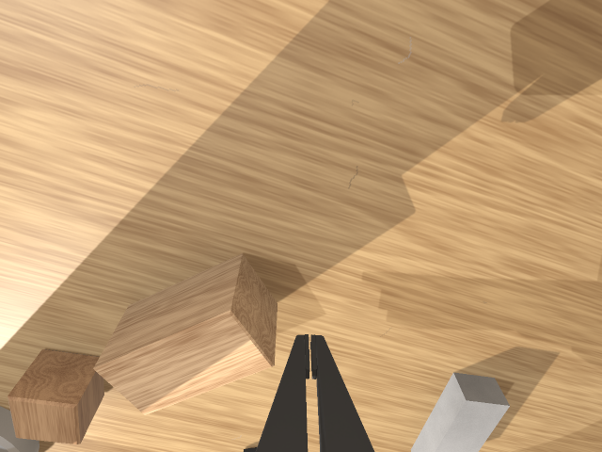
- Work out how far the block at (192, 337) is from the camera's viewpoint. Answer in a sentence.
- The camera sees the block at (192, 337) at a depth of 18.7 cm.
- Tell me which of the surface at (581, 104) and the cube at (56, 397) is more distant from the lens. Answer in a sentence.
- Comparing the cube at (56, 397) and the surface at (581, 104), the more distant object is the cube at (56, 397).
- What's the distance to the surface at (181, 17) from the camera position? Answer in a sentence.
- The surface at (181, 17) has a depth from the camera of 16.6 cm.
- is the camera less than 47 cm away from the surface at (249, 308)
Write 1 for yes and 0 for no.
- 1
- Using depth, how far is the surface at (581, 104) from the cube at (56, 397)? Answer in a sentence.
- The vector from the surface at (581, 104) to the cube at (56, 397) has a length of 32.3 cm.
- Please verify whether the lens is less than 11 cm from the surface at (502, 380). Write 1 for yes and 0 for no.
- 0
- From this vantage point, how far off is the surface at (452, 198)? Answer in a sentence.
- The scene depth at the surface at (452, 198) is 21.0 cm.
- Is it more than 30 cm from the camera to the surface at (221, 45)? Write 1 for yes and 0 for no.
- 0
